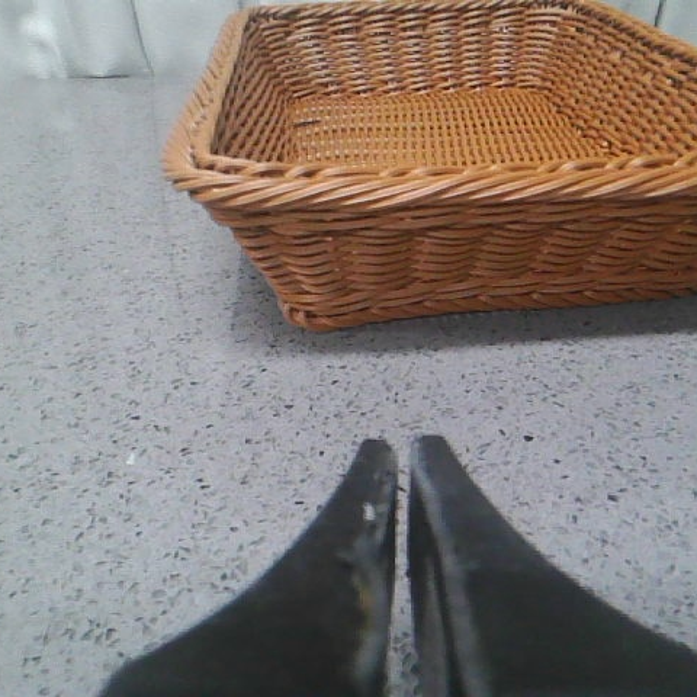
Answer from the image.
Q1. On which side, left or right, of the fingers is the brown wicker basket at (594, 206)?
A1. right

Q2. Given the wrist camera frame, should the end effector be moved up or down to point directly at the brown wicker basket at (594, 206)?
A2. up

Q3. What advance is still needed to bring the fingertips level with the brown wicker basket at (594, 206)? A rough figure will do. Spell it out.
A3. twelve centimetres

